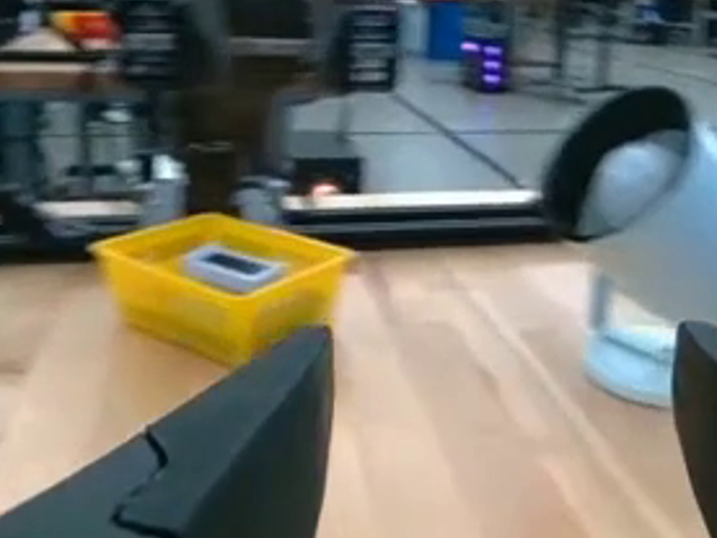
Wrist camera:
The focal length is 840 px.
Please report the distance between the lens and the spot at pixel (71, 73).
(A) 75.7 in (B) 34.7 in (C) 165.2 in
(A)
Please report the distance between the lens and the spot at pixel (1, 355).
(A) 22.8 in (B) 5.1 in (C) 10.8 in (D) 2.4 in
(A)
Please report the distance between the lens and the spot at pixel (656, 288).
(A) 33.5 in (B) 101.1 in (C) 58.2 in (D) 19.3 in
(D)
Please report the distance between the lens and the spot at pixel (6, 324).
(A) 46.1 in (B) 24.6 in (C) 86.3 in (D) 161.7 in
(B)
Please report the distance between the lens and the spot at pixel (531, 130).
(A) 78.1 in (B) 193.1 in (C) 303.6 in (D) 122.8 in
(B)
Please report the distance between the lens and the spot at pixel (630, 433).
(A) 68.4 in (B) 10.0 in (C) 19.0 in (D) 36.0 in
(C)
